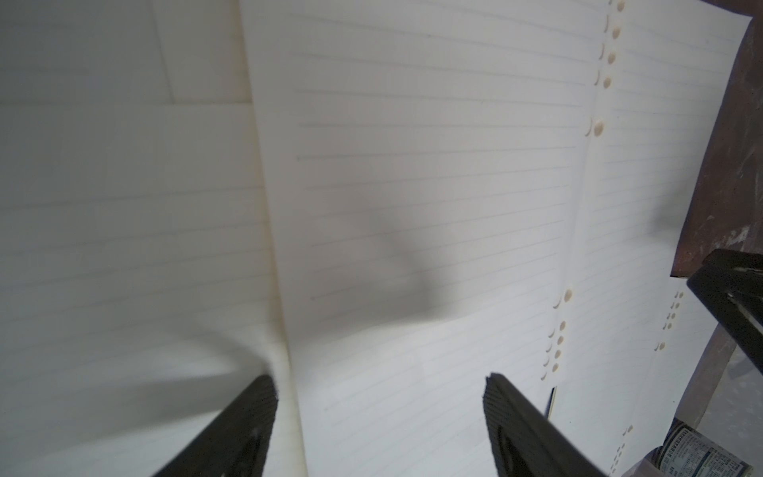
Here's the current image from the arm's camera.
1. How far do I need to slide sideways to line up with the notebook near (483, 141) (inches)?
The left/right displacement of the notebook near (483, 141) relative to the tool tip is 1.5 in right.
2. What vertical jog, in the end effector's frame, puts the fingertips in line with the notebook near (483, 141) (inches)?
The up/down offset of the notebook near (483, 141) from the tool axis, in the end effector's frame, is 2.9 in up.
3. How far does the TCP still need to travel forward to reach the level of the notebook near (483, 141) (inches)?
Only counting the approach direction, the notebook near (483, 141) is forward of the fingertip plane by 1.7 in.
